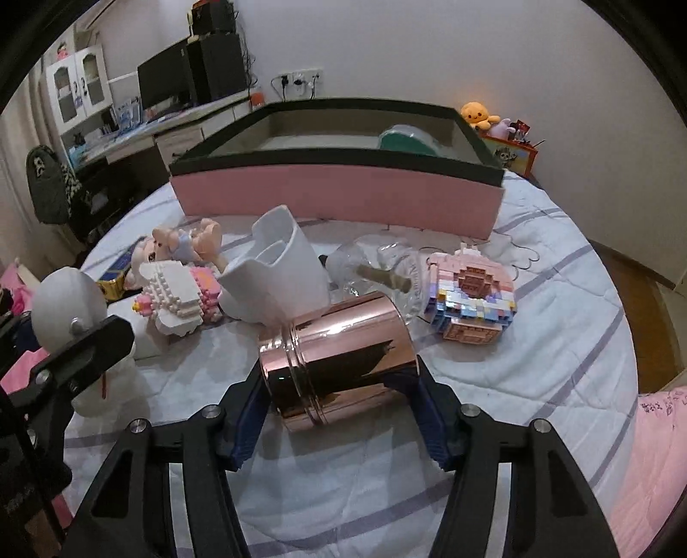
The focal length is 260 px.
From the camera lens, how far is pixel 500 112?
2.800ft

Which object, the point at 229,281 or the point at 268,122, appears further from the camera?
the point at 268,122

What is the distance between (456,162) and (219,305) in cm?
16.3

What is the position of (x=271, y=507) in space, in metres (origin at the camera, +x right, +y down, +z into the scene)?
(-0.026, 0.084, 0.077)

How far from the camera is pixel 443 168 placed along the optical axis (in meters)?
0.14

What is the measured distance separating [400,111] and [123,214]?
70.77 inches

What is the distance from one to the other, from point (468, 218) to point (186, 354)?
7.72 inches

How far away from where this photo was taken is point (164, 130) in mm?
808

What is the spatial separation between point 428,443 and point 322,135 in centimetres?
36.7

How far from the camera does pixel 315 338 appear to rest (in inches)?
3.38

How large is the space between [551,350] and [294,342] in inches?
5.35

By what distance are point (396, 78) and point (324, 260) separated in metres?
1.25

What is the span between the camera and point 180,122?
762mm

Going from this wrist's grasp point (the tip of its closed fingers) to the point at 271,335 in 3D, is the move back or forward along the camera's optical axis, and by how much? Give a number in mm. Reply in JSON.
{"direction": "back", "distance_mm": 36}

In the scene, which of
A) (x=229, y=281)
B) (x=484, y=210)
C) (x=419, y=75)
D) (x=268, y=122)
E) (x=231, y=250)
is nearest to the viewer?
(x=229, y=281)

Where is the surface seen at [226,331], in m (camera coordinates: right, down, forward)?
(-0.061, 0.020, 0.134)

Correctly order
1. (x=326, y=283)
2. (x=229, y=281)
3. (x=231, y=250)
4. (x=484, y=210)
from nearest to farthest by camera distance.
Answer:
1. (x=229, y=281)
2. (x=326, y=283)
3. (x=484, y=210)
4. (x=231, y=250)

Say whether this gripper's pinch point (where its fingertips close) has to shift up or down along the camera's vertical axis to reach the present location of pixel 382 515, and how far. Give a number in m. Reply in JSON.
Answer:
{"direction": "down", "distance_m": 0.047}

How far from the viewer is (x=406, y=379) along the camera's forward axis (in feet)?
0.28

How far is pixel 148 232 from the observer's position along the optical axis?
20.4 centimetres

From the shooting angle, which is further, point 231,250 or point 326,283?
point 231,250

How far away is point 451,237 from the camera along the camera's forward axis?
17.3 centimetres

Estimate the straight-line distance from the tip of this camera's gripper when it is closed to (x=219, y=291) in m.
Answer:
0.08

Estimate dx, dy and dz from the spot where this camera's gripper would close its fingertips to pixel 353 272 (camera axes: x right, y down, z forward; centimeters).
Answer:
(0.7, -4.8, 1.0)

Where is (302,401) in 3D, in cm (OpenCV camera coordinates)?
(-1.1, 3.4, 8.0)

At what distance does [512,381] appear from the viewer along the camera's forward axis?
103 mm
